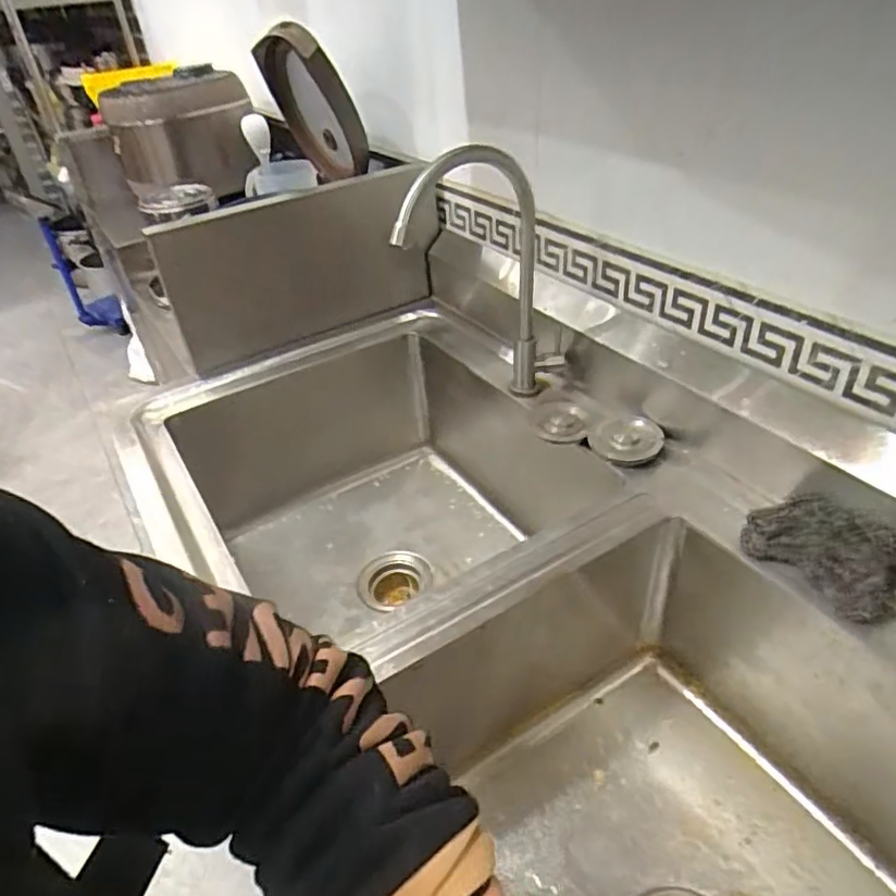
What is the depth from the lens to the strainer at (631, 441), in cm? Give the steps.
Edge pixels: (586, 439), (665, 439)
Real span across the line of sight: about 9.2 cm
Span in pixels = 665 - 586 = 79 px
Focal length: about 650 px
Distance = focal length * real span / span in pixels = 650 * 9.2 / 79 = 75.7 cm
